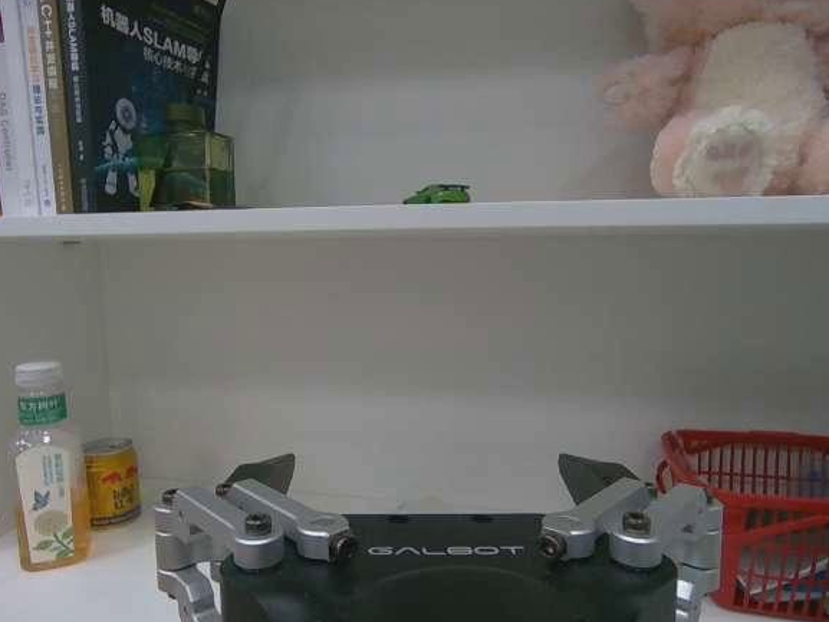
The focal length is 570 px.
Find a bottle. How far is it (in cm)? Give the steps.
Position in the image: (51, 469)
Endpoints: (45, 362), (56, 567)
Size in the image = sqrt((56 - 45)^2 + (567 - 362)^2) = 205 px
Actual size: about 20.6 cm
Depth = focal length * actual size / size in the image = 570 * 20.6 / 205 = 57.3 cm
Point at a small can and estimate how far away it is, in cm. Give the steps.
Position in the image: (112, 480)
Endpoints: (108, 438), (118, 524)
Size in the image = sqrt((118 - 108)^2 + (524 - 438)^2) = 87 px
Actual size: about 9.8 cm
Depth = focal length * actual size / size in the image = 570 * 9.8 / 87 = 64.2 cm
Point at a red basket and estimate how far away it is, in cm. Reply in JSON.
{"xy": [772, 522], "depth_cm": 44.9}
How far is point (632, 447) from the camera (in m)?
0.643
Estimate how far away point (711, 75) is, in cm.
46.5
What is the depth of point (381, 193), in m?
0.664
